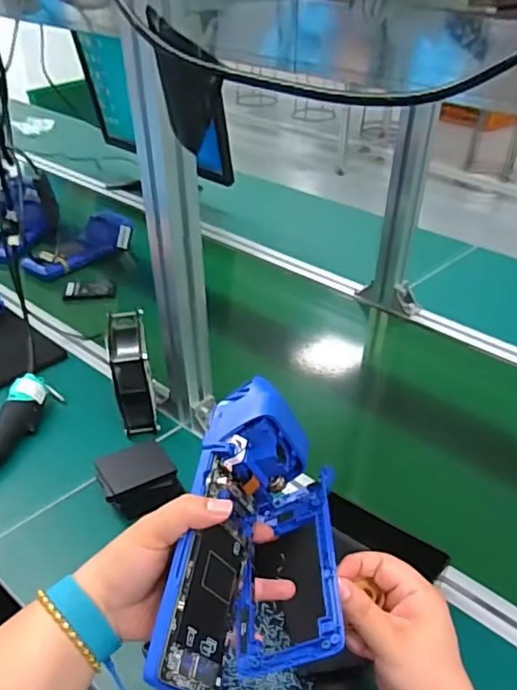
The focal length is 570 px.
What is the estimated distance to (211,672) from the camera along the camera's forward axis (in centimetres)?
33.3

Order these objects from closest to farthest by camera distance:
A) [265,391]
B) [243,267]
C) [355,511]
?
[265,391]
[355,511]
[243,267]

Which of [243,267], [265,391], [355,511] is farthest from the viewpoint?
[243,267]

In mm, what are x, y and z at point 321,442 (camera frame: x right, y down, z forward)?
(135, 220, 1209)

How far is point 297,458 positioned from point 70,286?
77.1 centimetres

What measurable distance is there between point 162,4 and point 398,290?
0.579m

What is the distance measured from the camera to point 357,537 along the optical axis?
556mm

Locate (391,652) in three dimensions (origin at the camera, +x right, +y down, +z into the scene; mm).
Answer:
(90, 204, 339)

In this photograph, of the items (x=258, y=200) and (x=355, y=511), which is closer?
(x=355, y=511)

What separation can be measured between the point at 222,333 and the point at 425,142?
0.648 metres

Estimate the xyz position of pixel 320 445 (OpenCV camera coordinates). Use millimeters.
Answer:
(132, 226, 1210)

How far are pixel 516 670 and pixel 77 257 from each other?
1016 millimetres

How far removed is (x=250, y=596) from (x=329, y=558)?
0.067 metres

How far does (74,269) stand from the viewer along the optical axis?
1151 millimetres

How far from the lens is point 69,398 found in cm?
80.4

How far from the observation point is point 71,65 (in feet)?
5.160

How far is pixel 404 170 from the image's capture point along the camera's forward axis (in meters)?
0.929

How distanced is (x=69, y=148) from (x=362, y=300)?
3.880 feet

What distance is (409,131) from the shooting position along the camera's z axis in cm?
90.2

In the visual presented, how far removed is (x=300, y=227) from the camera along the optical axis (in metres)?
1.497

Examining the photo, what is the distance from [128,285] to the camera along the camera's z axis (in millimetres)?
1102
